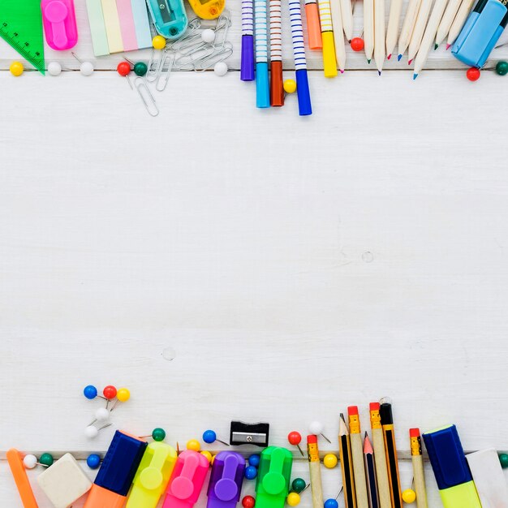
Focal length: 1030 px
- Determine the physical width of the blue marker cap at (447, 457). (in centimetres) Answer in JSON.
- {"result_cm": 2.2}
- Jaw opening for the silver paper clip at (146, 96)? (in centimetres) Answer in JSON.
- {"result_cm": 0.7}
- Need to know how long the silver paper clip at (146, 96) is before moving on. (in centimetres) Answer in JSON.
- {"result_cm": 2.8}
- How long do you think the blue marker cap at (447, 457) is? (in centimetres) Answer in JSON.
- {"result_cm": 3.7}
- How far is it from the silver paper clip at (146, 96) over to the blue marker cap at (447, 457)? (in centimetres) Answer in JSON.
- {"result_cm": 30.7}
